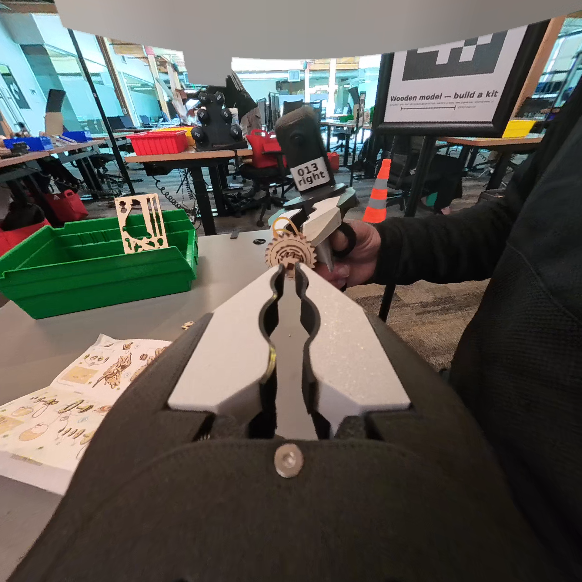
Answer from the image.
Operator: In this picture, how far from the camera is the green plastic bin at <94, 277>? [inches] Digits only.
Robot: 16.1
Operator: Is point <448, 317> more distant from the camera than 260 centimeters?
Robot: No
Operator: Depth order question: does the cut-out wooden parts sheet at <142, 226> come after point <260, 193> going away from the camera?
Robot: No
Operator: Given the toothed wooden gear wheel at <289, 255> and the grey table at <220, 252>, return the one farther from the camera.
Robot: grey table
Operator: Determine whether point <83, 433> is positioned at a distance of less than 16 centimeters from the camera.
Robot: No
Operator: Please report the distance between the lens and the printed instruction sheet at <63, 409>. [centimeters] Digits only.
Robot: 27.9
